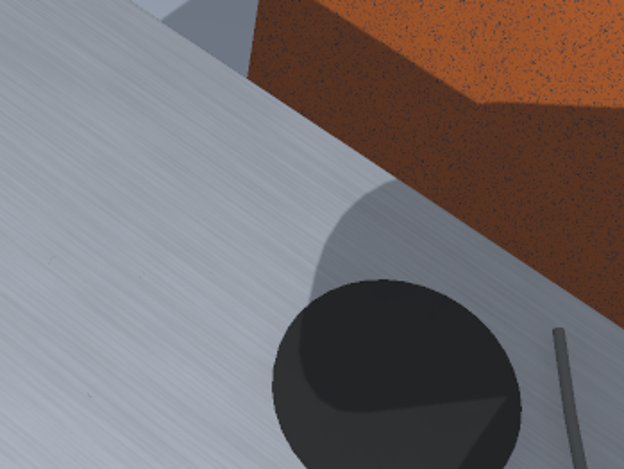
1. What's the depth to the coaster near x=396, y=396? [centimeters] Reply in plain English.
It's roughly 35.0 cm from the lens.
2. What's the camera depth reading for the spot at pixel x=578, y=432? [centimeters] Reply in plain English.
Depth: 35.3 cm.
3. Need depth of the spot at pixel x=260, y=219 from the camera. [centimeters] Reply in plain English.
Roughly 39.4 cm.
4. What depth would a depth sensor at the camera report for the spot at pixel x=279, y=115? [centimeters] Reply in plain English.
I'd say 43.2 cm.
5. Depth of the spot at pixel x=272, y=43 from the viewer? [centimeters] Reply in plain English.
Roughly 92.1 cm.
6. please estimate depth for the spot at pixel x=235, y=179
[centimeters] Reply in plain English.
The camera is 40.5 cm from the spot at pixel x=235, y=179.
